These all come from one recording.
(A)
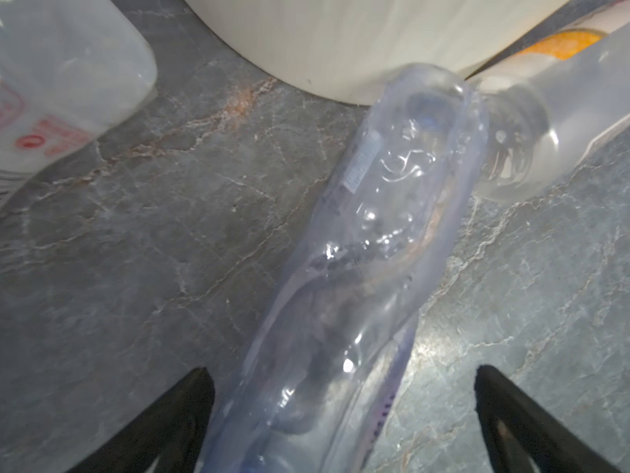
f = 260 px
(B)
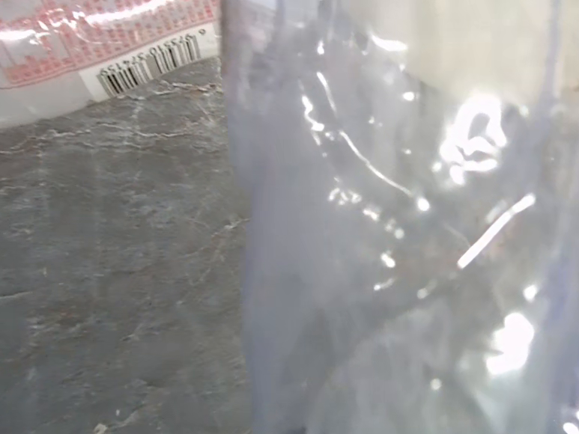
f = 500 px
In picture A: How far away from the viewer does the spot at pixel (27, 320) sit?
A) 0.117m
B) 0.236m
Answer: A) 0.117m
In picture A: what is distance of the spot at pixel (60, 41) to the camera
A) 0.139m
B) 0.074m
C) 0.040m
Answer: B) 0.074m
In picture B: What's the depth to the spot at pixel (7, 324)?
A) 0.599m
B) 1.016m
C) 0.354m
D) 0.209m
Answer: D) 0.209m
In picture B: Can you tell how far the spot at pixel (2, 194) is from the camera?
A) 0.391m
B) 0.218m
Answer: B) 0.218m
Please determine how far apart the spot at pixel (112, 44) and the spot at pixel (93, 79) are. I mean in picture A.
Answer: 0.011m.
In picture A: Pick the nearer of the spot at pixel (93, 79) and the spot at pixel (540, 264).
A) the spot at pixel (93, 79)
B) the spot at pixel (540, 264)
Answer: A) the spot at pixel (93, 79)
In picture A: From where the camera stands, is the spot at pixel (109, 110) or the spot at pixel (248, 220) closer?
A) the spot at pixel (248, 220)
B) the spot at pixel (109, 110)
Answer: B) the spot at pixel (109, 110)
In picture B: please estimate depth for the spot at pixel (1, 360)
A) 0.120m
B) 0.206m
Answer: B) 0.206m
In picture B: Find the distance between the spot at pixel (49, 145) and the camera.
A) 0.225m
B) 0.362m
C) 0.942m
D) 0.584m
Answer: A) 0.225m
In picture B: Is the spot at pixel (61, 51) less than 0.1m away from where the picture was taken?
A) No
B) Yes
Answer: A) No
